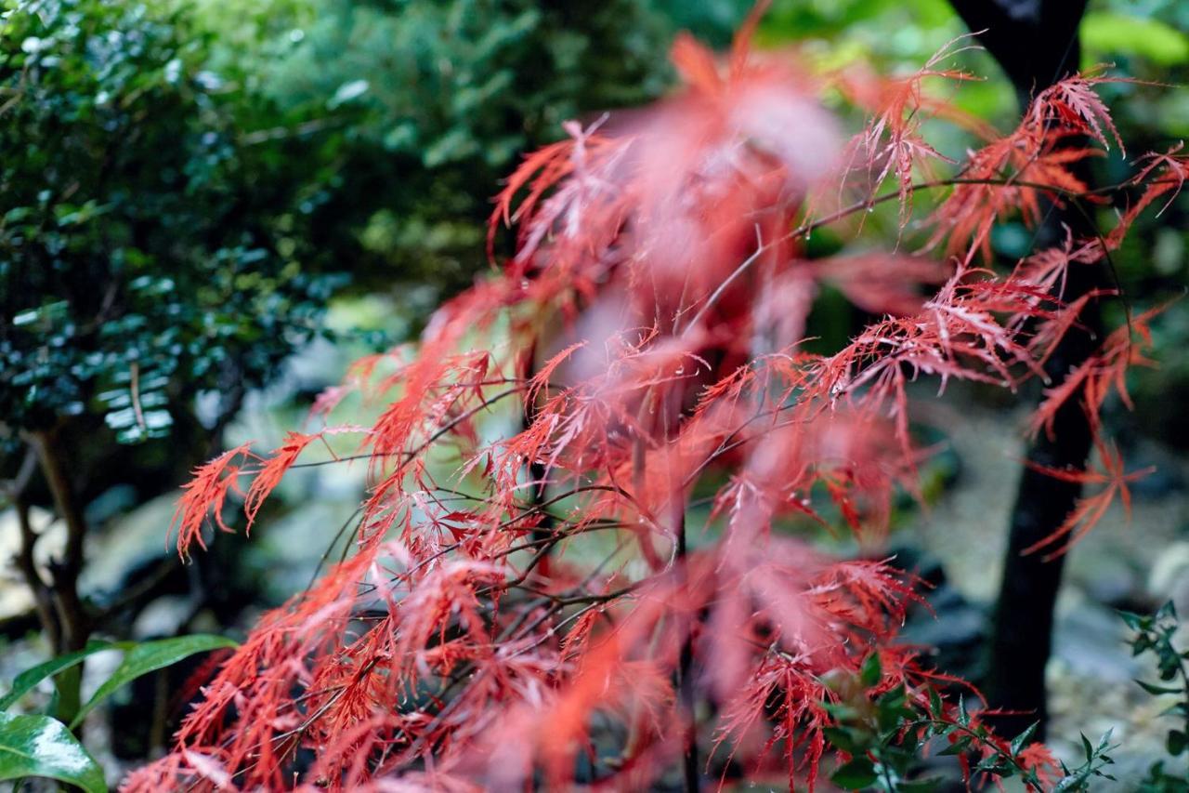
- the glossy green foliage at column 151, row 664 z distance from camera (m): 0.831
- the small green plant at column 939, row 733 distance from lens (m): 0.692
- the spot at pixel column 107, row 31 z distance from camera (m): 0.929
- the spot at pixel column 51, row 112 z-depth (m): 0.894
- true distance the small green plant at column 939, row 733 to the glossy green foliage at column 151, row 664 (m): 0.591
